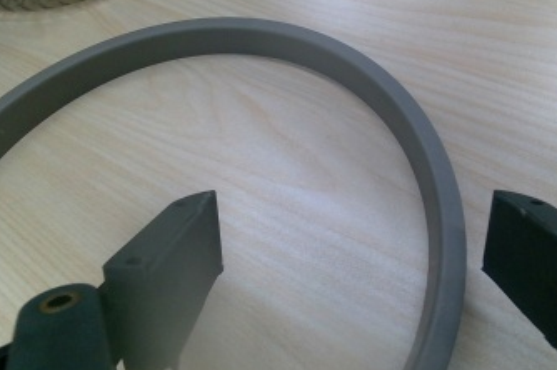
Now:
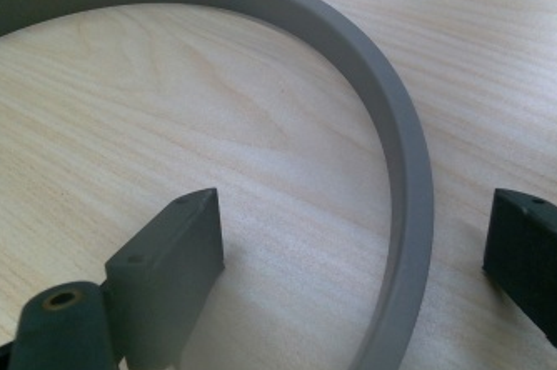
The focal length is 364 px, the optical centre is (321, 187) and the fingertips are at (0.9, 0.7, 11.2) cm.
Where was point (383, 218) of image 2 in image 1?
[421, 256]
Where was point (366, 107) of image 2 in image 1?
[403, 149]
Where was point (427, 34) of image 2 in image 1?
[458, 75]
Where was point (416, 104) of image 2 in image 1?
[448, 145]
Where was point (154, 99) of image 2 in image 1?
[217, 146]
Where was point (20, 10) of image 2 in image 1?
[103, 67]
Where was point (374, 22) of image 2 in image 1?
[408, 66]
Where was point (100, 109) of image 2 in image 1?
[173, 156]
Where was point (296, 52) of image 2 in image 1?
[338, 98]
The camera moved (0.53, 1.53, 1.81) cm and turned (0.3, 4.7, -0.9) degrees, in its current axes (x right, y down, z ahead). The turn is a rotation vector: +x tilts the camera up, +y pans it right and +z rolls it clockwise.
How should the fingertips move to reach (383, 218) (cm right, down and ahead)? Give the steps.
Same point in image 1: (421, 256)
Lens distortion: small
With the camera's turn undone = (421, 256) rotated by (-0.3, -4.7, 0.9) degrees = (389, 258)
Disparity in y = 258 - 218 = 40 px
Pixels from centre = 258 - 187 = 71 px
Depth = (focal length · move down - pixels from centre · move ahead) / disparity = (364 · 1.53 - 71 · 1.81) / 40 = (556.92 - 128.51) / 40 = 428.41 / 40 = 10.7 cm
Right of the camera = (x - centre x) · depth / focal length = (383 - 321) · 10.7 / 364 = 1.8 cm
Down from the camera = (y - centre y) · depth / focal length = (218 - 187) · 10.7 / 364 = 0.9 cm
Offset = (right, down, depth) - fingertips = (1.8, 0.9, 10.7) - (0.9, 0.7, 11.2) = (0.9, 0.2, -0.5) cm
Would the fingertips close on that exact spot? yes
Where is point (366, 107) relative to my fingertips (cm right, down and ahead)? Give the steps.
Same point in image 1: (403, 149)
Lens distortion: small
With the camera's turn undone = (403, 149) rotated by (-0.3, -4.7, 0.9) degrees = (373, 153)
Disparity in y = 153 - 107 = 46 px
Pixels from centre = 153 - 187 = -34 px
Depth = (focal length · move down - pixels from centre · move ahead) / disparity = (364 · 1.53 - (-34) · 1.81) / 46 = (556.92 - (-61.54)) / 46 = 618.46 / 46 = 13.4 cm
Right of the camera = (x - centre x) · depth / focal length = (366 - 321) · 13.4 / 364 = 1.7 cm
Down from the camera = (y - centre y) · depth / focal length = (107 - 187) · 13.4 / 364 = -2.9 cm
Offset = (right, down, depth) - fingertips = (1.7, -2.9, 13.4) - (0.9, 0.7, 11.2) = (0.8, -3.6, 2.2) cm
Would the fingertips close on that exact spot? no
